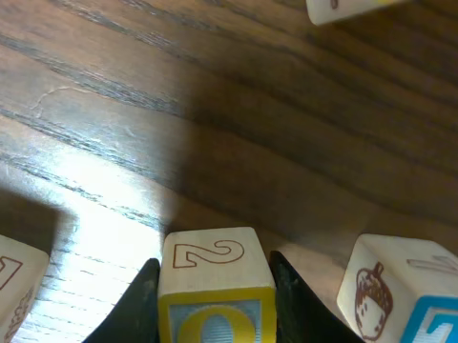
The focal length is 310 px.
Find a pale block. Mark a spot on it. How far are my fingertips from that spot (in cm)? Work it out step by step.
Where the fingertips would meet: at (206, 283), depth: about 9.5 cm
Pale block: at (217, 286), depth: about 7.6 cm
Forward = object depth - fingertip depth = 7.6 - 9.5 = -1.9 cm
Right of the fingertips: about 0.3 cm
Down from the fingertips: about -0.6 cm
Straight-line distance = sqrt(forward^2 + right^2 + down^2) = sqrt((-1.9)^2 + 0.3^2 + (-0.6)^2) = 2.0 cm
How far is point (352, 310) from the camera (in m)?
0.10
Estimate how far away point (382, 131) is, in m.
0.10
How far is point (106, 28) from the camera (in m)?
0.08
